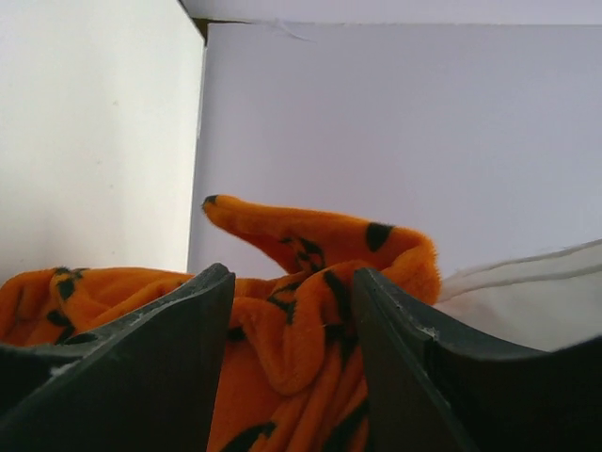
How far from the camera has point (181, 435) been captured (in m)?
0.078

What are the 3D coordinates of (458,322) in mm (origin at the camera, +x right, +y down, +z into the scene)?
(38, 22, 86)

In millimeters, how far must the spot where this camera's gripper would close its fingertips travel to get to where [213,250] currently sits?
540

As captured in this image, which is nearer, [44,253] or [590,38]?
[44,253]

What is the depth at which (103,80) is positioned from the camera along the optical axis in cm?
36.0

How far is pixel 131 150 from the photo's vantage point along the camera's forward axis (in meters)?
0.427

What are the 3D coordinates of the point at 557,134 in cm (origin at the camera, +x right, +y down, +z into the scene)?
(44.3, -16.1, 61.4)

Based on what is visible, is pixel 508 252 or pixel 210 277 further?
pixel 508 252

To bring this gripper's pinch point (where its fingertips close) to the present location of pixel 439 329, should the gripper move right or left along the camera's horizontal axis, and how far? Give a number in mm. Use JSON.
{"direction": "right", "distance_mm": 34}

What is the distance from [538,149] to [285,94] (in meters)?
0.446

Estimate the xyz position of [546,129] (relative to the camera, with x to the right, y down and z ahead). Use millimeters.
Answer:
(425, -169, 615)

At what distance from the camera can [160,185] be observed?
0.515 metres

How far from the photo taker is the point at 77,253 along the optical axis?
0.350 meters

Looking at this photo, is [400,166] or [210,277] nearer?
[210,277]

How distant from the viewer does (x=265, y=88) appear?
656 mm

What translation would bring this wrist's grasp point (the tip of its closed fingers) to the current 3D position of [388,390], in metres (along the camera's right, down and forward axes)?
(0.026, 0.022, -0.056)

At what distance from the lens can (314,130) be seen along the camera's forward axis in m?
0.652

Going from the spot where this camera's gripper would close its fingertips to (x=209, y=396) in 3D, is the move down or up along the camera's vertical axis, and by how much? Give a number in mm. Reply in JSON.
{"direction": "down", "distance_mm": 28}

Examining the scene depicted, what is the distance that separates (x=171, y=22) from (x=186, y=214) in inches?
11.73

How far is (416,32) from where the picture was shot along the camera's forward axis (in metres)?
0.633

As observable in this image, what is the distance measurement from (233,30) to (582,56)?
0.600 m

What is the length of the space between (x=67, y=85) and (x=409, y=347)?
1.153 ft

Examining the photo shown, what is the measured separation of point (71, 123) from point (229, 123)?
36.1 centimetres

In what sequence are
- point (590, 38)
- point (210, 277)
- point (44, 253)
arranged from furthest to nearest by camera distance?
point (590, 38)
point (44, 253)
point (210, 277)

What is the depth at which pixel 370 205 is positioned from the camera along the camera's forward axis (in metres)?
0.647

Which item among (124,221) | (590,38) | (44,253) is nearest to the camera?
(44,253)

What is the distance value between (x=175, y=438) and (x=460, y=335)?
6.5cm
